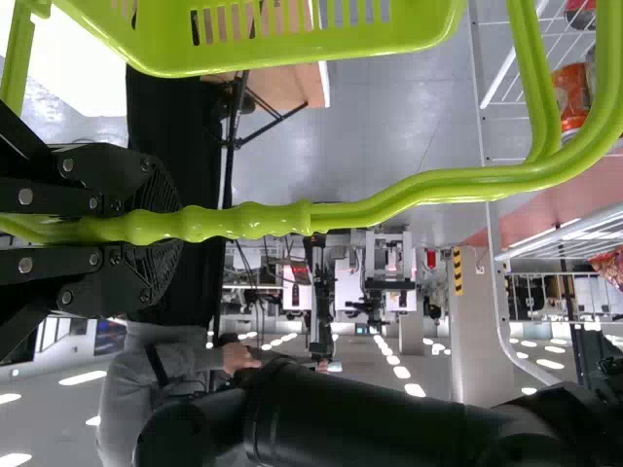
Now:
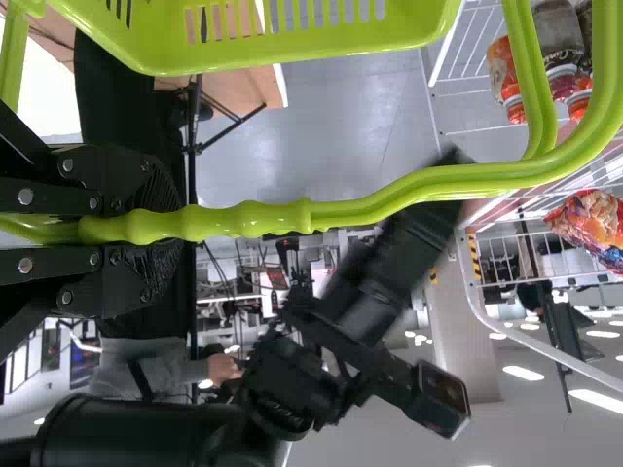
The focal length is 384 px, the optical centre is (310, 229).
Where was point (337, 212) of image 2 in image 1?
moved
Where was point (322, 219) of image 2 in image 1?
moved
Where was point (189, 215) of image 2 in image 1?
moved
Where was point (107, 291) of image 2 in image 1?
on the gripper
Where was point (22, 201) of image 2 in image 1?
on the gripper
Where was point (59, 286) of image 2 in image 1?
on the gripper
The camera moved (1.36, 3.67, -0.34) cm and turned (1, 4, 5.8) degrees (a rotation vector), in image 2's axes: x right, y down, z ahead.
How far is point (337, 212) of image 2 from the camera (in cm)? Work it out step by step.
Match in image 1: it moved, so can't triangulate
Estimated depth ≈ 15.4 cm
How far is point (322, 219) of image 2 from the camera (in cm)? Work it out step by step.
Match in image 1: it moved, so can't triangulate
Estimated depth ≈ 15.2 cm
